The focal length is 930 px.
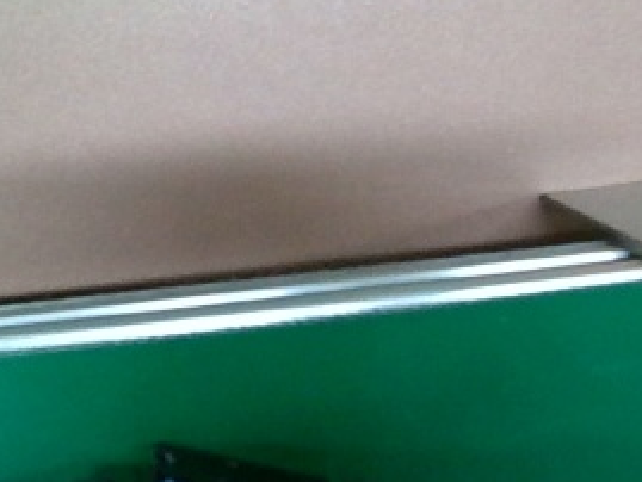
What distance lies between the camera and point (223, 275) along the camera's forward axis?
0.227m

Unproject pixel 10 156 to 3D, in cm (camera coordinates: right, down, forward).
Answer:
(-7.5, -2.1, 22.0)

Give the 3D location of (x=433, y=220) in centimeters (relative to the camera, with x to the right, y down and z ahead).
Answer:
(2.7, -0.5, 22.5)

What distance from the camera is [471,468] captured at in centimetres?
16.2

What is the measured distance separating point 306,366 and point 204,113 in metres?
0.084

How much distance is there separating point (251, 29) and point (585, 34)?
7.8 centimetres

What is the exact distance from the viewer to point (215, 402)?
0.158 m

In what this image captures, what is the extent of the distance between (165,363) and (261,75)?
8.6 cm

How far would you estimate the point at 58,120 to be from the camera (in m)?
0.218

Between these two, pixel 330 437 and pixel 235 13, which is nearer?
pixel 330 437

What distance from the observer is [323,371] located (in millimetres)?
157

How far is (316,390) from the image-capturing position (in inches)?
6.22

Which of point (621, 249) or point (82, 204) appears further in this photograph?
point (82, 204)

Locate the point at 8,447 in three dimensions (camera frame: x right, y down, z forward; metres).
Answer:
(-0.054, 0.036, 0.160)

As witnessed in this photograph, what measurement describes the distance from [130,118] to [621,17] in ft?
0.387

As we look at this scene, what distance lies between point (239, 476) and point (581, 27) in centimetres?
13.0

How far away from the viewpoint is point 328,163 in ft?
0.727

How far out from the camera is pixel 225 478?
155 millimetres

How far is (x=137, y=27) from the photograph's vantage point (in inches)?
8.43

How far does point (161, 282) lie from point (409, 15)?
0.088m

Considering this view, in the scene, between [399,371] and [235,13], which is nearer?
[399,371]
